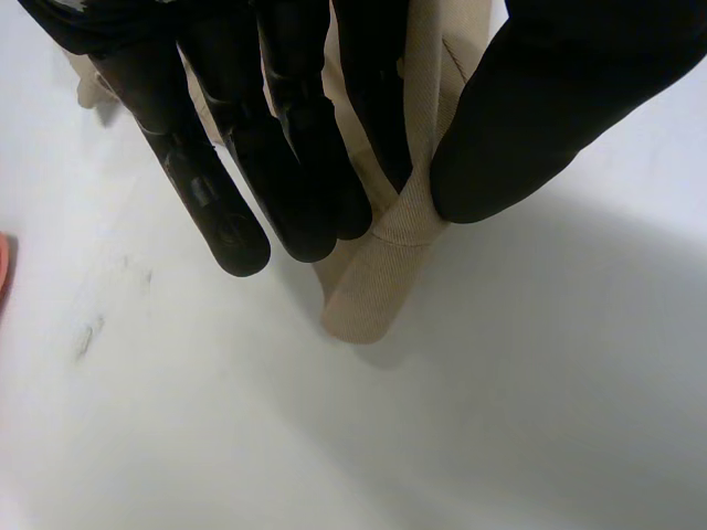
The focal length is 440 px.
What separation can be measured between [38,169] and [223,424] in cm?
25.3

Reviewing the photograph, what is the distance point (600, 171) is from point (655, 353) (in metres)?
0.055

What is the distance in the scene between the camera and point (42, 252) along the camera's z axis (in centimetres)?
27.1

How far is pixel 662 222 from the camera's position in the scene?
0.391ft

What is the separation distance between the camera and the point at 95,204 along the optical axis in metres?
0.256

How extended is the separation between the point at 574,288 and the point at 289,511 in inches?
4.60

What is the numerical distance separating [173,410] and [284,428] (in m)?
0.059

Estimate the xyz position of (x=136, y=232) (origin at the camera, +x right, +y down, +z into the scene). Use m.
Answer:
(-0.116, -0.019, 0.230)

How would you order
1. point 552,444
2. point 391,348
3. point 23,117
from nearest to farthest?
point 552,444 → point 391,348 → point 23,117

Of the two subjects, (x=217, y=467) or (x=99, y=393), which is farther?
(x=99, y=393)

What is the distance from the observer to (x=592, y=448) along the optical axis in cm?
11.2

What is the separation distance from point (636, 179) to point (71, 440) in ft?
0.861

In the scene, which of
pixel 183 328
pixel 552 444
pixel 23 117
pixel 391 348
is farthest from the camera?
pixel 23 117

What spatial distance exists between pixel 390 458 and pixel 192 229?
0.462ft

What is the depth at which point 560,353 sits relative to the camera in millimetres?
121

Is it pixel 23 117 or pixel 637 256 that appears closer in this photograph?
pixel 637 256

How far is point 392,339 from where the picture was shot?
0.475 ft

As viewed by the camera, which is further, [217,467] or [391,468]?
[217,467]

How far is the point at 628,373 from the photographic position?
0.372ft

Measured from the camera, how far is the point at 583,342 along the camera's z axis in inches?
4.72

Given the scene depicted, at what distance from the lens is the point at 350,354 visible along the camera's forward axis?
0.151 m

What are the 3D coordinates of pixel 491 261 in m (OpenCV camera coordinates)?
(0.043, -0.002, 0.137)

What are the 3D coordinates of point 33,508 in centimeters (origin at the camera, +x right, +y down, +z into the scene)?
(-15.7, 11.8, 21.1)
